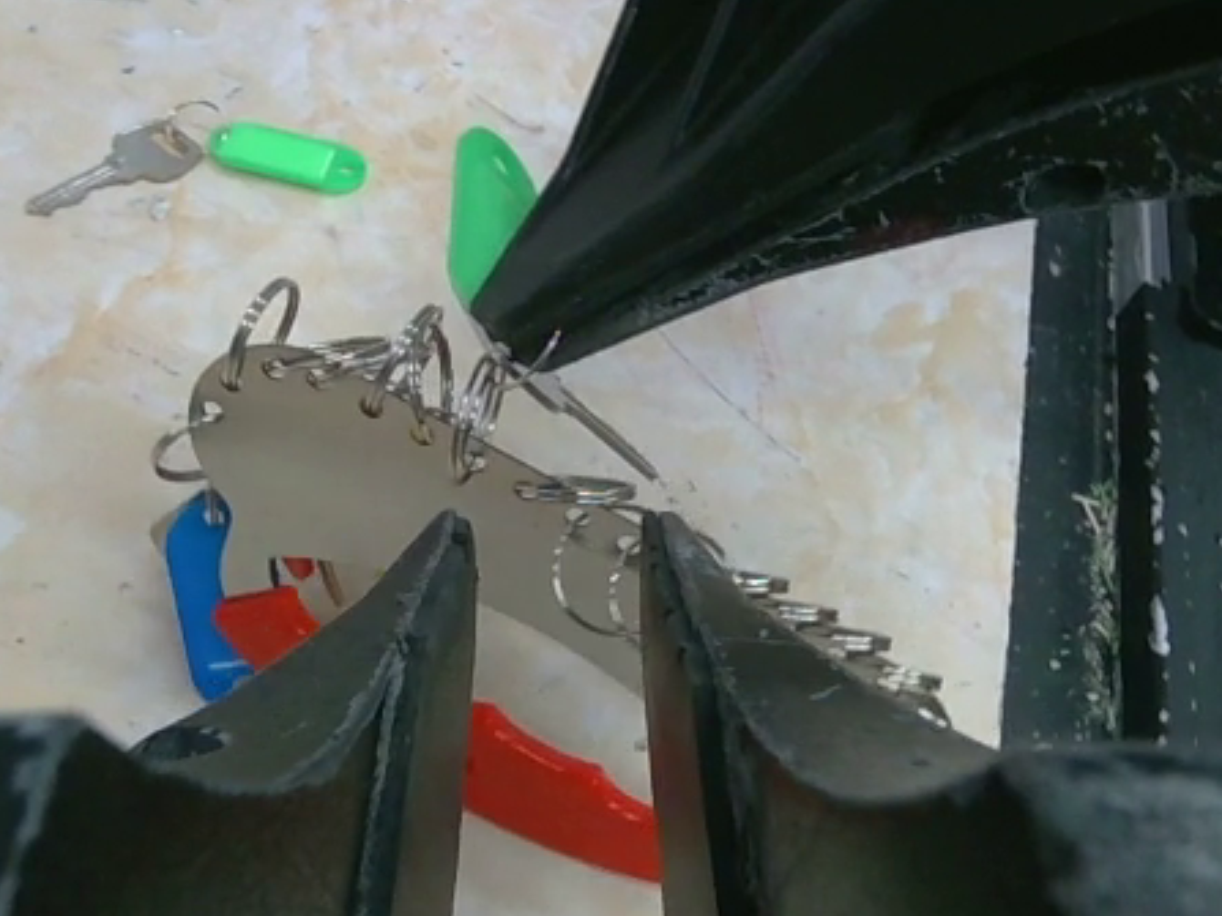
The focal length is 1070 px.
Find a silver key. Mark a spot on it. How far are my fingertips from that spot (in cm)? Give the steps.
Where the fingertips would meet: at (559, 541), depth ≈ 14.9 cm
Silver key: at (151, 154), depth ≈ 32.2 cm
Ahead = object depth − fingertip depth = 32.2 − 14.9 = 17.3 cm
Right of the fingertips ≈ -12.2 cm
Down from the fingertips ≈ -9.4 cm
Total distance = √(ahead² + right² + down²) = √(17.3² + (-12.2)² + (-9.4)²) = 23.2 cm
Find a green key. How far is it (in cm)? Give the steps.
Pixel: (250, 149)
Opposite edges: (210, 138), (364, 176)
Apparent span = √((364 − 210)² + (176 − 138)²) = 159 px
Physical span ≈ 4.8 cm
Depth = focal length × physical span / apparent span = 1070 × 4.8 / 159 = 32.3 cm
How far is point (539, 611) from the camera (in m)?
0.19
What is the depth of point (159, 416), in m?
0.27
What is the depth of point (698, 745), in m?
0.08
